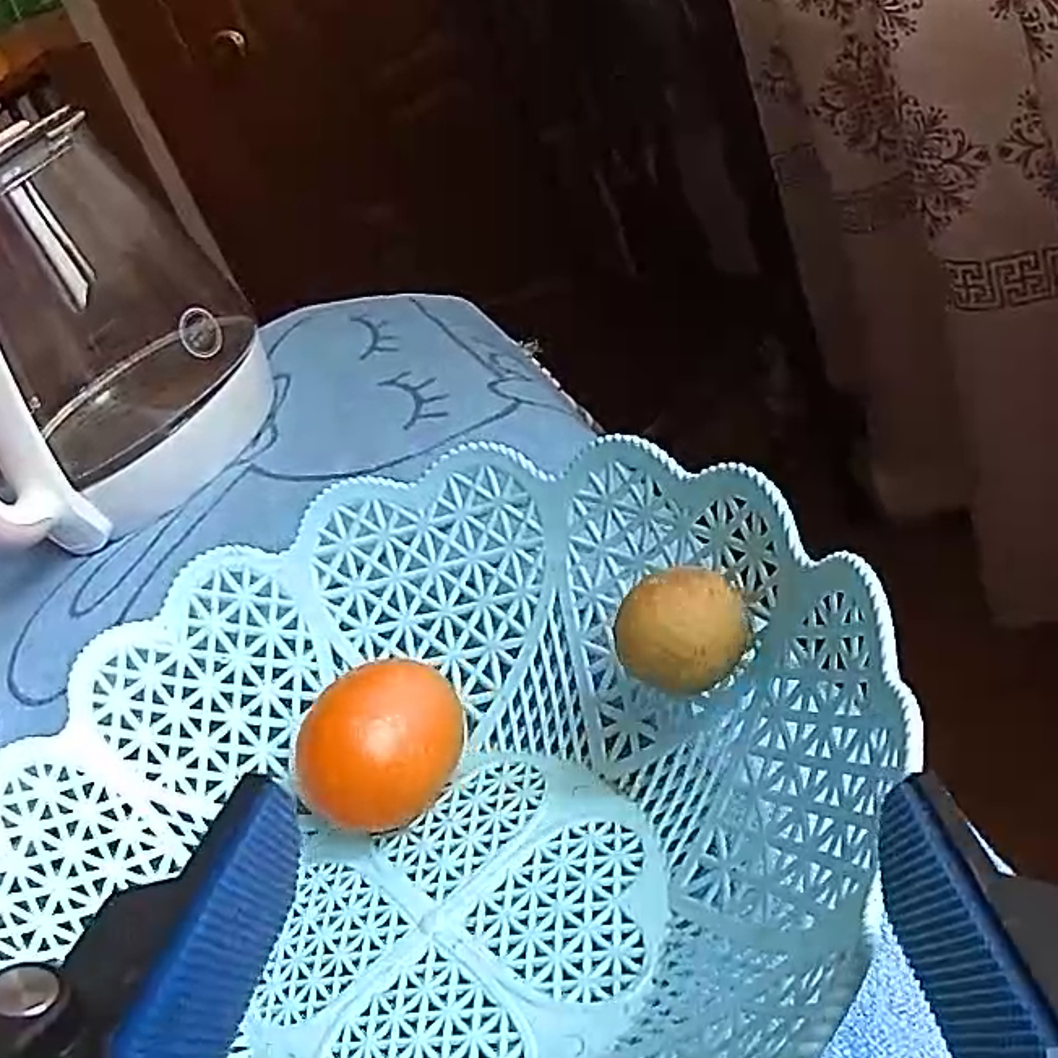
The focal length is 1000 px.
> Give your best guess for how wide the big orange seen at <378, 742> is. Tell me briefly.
That'd be about 3.6 centimeters.
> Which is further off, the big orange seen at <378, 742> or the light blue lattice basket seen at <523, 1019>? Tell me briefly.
That would be the big orange.
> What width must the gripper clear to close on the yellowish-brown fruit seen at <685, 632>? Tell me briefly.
Approximately 2.8 centimeters.
